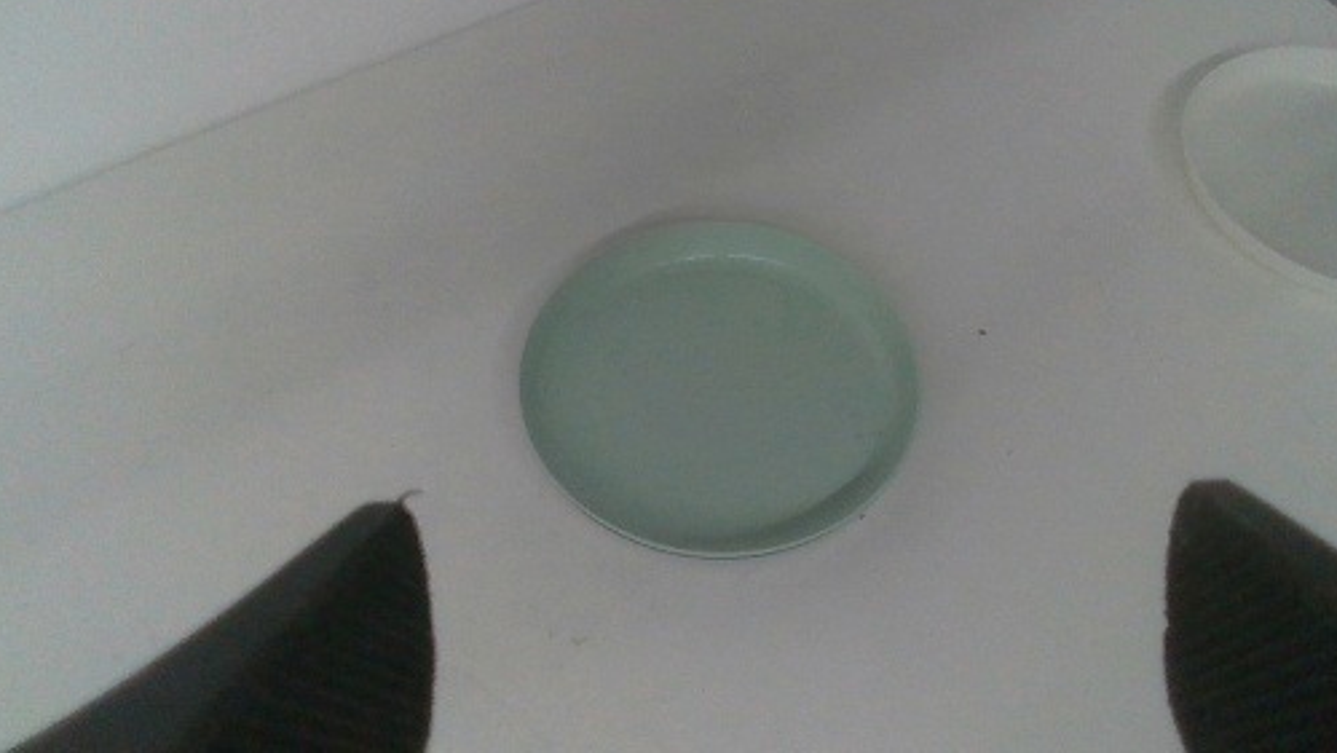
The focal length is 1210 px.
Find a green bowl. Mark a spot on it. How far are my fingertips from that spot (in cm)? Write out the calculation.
Where the fingertips would meet: at (795, 587), depth ~ 11.9 cm
Green bowl: at (716, 379), depth ~ 59.2 cm
Forward = object depth - fingertip depth = 59.2 - 11.9 = 47.3 cm
Right of the fingertips ~ -2.2 cm
Down from the fingertips ~ 2.2 cm
Straight-line distance = sqrt(forward**2 + right**2 + down**2) = sqrt(47.3**2 + (-2.2)**2 + 2.2**2) = 47.4 cm
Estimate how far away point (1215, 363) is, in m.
0.61
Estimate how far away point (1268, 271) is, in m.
0.65
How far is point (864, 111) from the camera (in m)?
0.72
